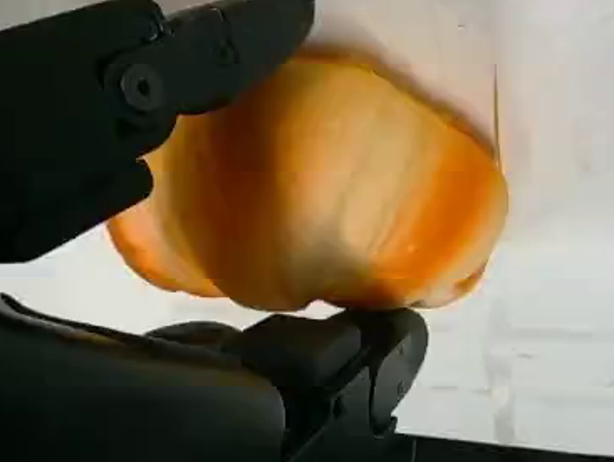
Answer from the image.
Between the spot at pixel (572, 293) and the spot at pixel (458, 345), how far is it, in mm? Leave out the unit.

74

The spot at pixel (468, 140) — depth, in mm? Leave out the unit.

148

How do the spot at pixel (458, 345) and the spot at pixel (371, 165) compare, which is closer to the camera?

spot at pixel (371, 165)

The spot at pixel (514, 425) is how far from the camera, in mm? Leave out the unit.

396

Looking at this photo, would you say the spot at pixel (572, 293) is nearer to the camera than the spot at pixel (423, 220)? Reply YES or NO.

NO.

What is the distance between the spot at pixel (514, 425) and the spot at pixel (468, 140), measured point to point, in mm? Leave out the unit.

297

